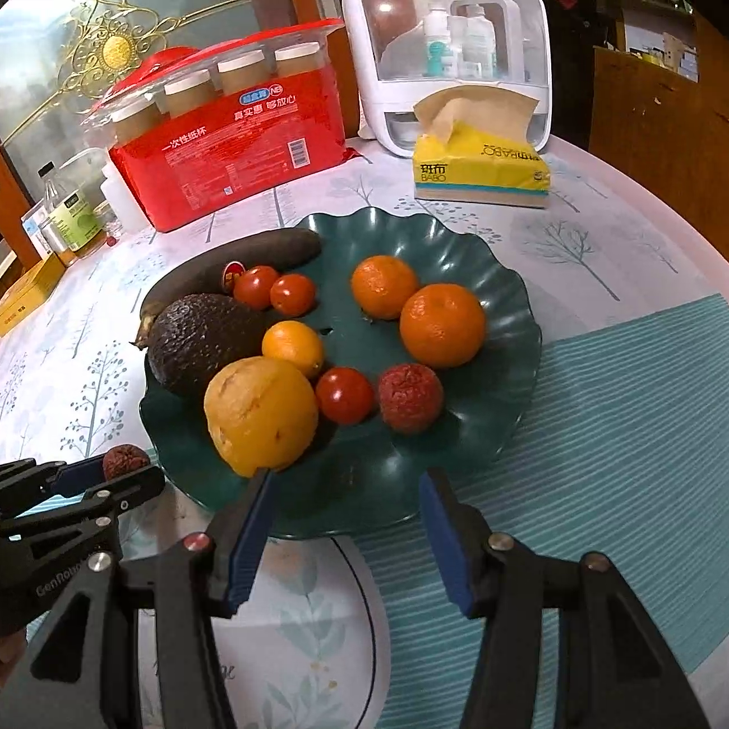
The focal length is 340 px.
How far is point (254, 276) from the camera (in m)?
0.218
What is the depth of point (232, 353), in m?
0.172
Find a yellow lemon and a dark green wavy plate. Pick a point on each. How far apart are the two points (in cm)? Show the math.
Yellow lemon: pixel (259, 403), depth ~ 13.3 cm
Dark green wavy plate: pixel (353, 481), depth ~ 15.1 cm
Offset across the image ~ 5.2 cm
Depth offset = 15.1 - 13.3 = 1.8 cm
Straight-line distance = sqrt(offset across the image**2 + depth offset**2) = sqrt(5.2**2 + 1.8**2) = 5.5 cm
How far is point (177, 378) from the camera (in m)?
0.162
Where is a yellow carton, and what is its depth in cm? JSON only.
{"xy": [474, 153], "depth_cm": 24.7}
